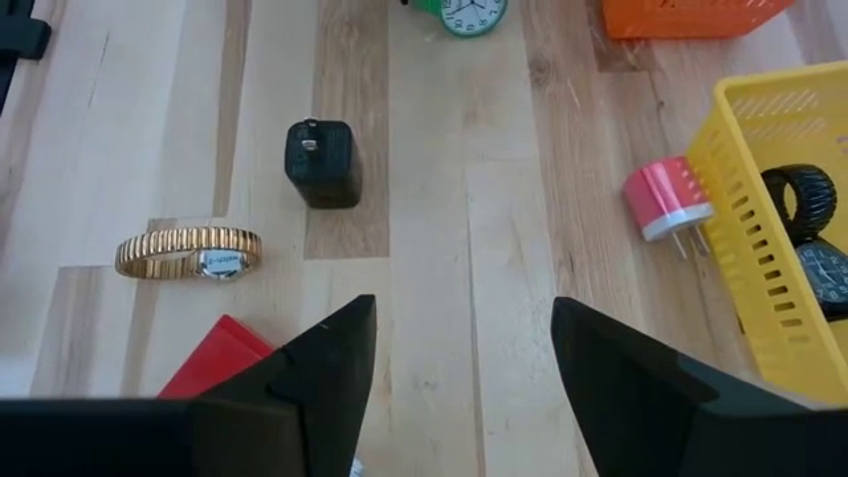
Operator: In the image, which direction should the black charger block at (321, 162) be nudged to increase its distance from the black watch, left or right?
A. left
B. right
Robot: A
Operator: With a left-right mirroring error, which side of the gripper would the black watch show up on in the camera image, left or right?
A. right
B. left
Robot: B
